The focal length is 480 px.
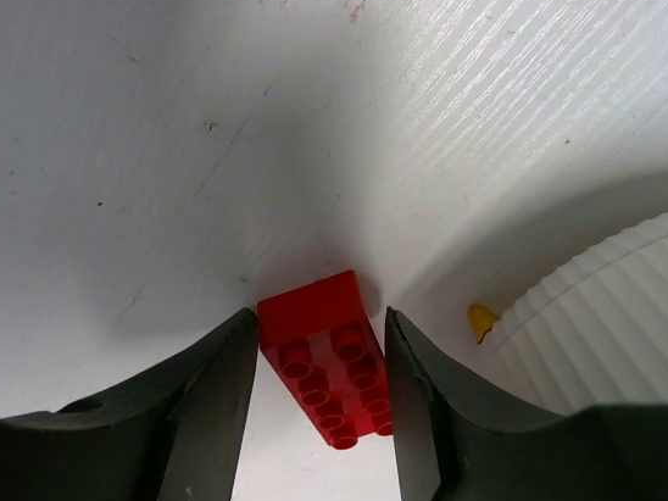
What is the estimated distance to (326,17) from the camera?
0.098 meters

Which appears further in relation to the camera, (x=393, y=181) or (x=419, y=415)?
(x=393, y=181)

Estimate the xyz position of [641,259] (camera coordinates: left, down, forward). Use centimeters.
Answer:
(-7.8, 0.2, 11.9)

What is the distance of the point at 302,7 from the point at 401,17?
0.068 feet

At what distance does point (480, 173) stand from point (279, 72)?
6.0cm

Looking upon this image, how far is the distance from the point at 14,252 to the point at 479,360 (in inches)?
5.34

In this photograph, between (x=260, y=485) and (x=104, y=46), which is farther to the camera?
(x=260, y=485)

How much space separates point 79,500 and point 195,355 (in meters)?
0.048

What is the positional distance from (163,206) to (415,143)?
0.065m

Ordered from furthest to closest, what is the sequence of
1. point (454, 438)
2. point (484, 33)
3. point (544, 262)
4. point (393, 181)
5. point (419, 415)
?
point (544, 262), point (393, 181), point (484, 33), point (419, 415), point (454, 438)

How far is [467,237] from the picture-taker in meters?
0.144

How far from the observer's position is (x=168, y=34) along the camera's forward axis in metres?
0.096

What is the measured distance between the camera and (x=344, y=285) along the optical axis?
141 mm

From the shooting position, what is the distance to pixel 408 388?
0.095 metres

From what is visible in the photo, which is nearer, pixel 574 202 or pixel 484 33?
pixel 484 33

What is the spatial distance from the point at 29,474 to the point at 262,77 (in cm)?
8.5

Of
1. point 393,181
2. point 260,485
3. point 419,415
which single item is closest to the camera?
point 419,415

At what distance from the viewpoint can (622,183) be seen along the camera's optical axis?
140 millimetres

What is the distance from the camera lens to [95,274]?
0.131 m

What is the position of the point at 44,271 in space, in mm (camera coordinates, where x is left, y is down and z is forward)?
(77, 6, 128)

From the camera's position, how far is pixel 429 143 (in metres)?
0.121

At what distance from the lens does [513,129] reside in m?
0.122

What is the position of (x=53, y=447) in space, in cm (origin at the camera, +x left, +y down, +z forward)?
(2.7, 1.9, 4.6)
